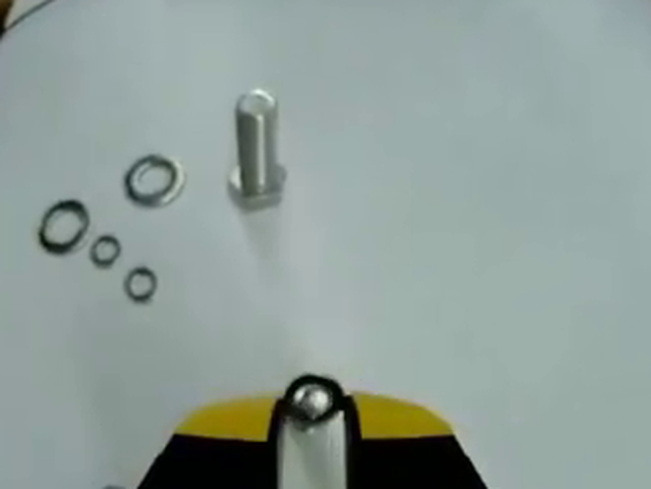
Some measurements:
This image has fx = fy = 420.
<question>Would you say pixel [95, 209] sits under 0.13 m away from the camera? (yes/no)</question>
<answer>no</answer>
<question>Which one is closer up, pixel [648, 319] or the large bolt near [258, 150]?</question>
<answer>large bolt near [258, 150]</answer>
<question>How far is pixel [557, 305] from where the picture was taken, in meters? No need to be exact.</question>
<answer>0.22</answer>
